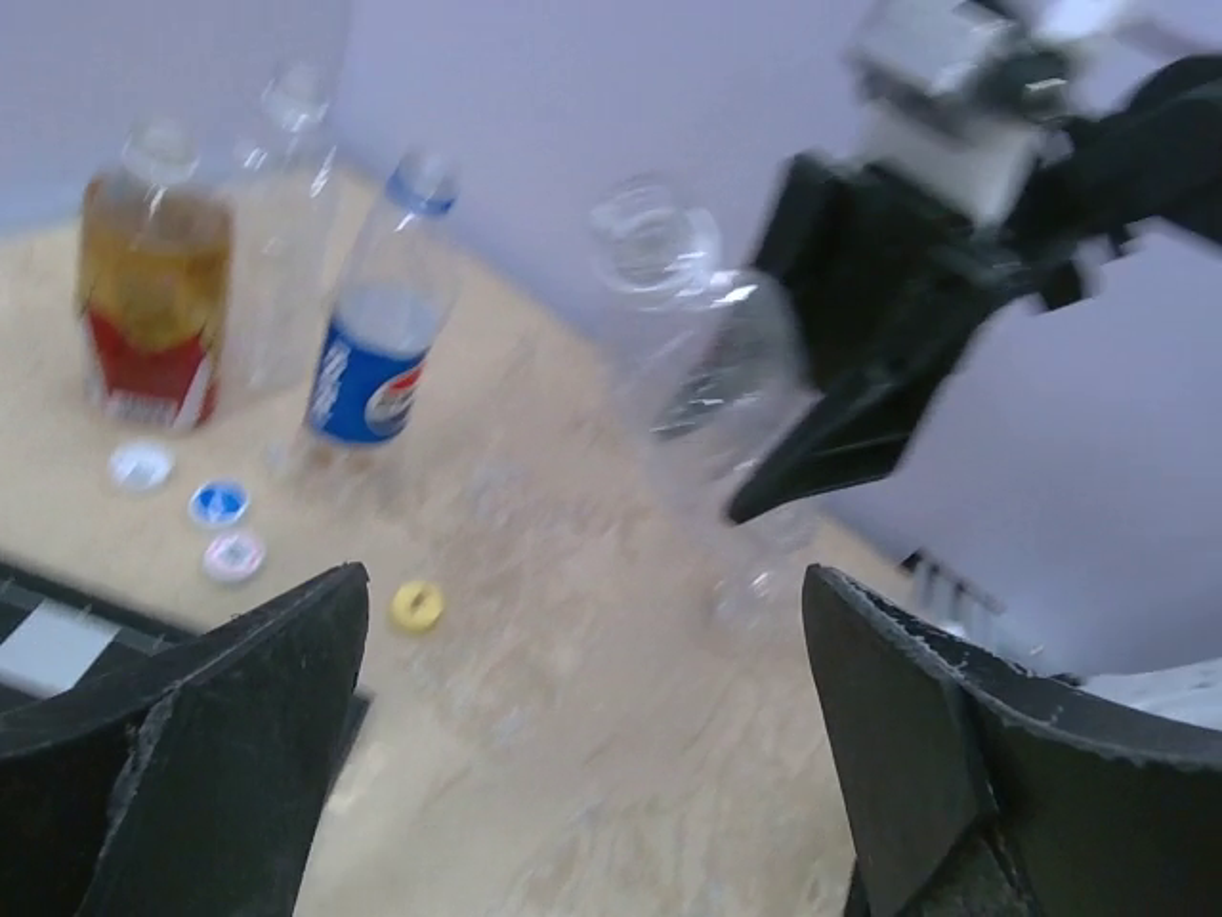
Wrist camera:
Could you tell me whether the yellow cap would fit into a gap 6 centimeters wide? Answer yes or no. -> yes
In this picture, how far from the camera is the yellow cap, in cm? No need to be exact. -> 45 centimeters
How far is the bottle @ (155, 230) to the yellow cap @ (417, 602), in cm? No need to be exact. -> 24 centimeters
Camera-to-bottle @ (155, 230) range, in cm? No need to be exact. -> 37 centimeters
